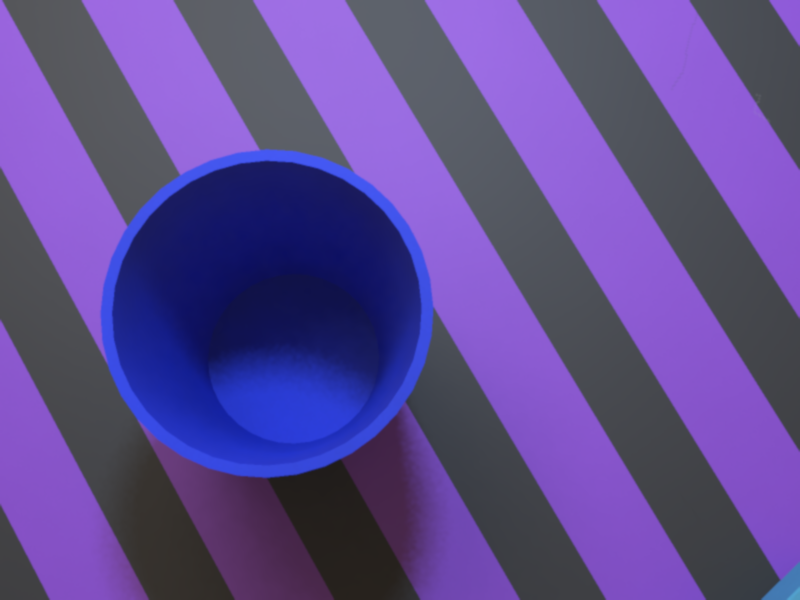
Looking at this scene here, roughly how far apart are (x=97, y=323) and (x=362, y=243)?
0.10 metres

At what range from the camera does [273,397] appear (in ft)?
1.48

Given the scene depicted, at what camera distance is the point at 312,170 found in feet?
1.24

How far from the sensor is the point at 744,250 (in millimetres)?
462

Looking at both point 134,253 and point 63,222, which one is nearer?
point 134,253

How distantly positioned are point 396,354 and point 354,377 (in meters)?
0.04

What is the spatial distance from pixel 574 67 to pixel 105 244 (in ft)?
0.54

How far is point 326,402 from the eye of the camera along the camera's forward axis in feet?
1.48

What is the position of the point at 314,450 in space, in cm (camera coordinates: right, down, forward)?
(-2.3, 4.1, 39.0)

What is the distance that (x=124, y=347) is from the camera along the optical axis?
0.37 metres

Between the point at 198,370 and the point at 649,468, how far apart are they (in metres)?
0.14

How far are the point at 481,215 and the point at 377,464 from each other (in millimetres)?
87

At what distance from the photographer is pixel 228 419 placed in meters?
0.44

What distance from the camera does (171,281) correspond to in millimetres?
407

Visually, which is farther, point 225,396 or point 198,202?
point 225,396

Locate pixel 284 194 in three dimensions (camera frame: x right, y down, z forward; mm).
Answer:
(-32, -29, 397)

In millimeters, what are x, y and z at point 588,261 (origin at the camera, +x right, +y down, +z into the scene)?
(61, -12, 462)

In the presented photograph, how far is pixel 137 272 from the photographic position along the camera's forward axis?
1.256 feet

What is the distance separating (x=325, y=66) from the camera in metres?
0.47

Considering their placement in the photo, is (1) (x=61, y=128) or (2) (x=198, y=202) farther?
(1) (x=61, y=128)

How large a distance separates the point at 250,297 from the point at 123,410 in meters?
0.05
